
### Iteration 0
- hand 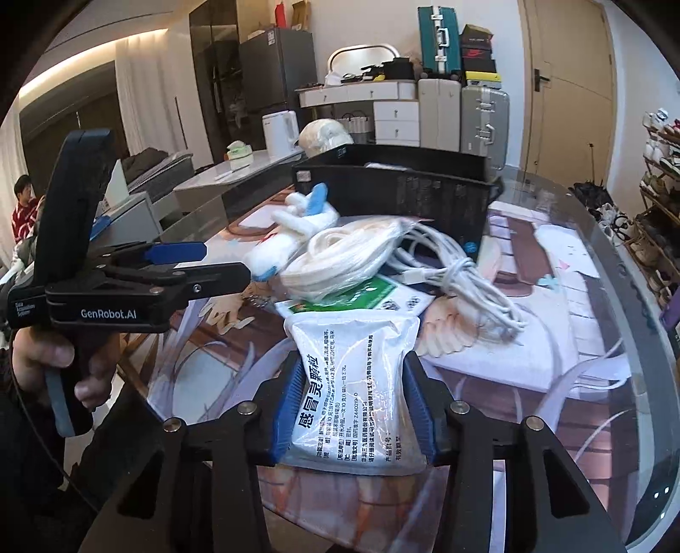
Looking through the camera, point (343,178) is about 206 mm away.

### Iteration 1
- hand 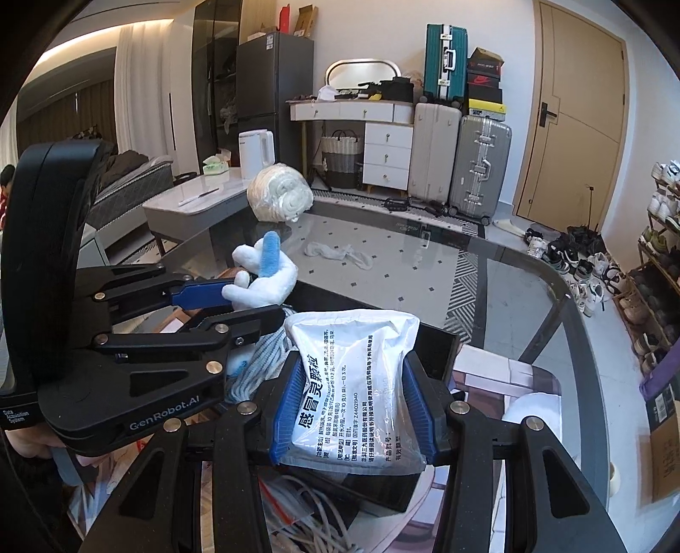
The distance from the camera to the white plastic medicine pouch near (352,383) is 111 mm.
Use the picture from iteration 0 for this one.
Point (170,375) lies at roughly 143 mm from the camera.
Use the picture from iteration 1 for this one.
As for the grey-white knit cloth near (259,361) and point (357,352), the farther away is the grey-white knit cloth near (259,361).
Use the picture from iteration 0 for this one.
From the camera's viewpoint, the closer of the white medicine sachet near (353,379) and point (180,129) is the white medicine sachet near (353,379).
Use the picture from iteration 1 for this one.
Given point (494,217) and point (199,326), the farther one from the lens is point (494,217).
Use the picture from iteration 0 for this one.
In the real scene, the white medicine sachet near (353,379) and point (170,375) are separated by 132 mm, point to point.
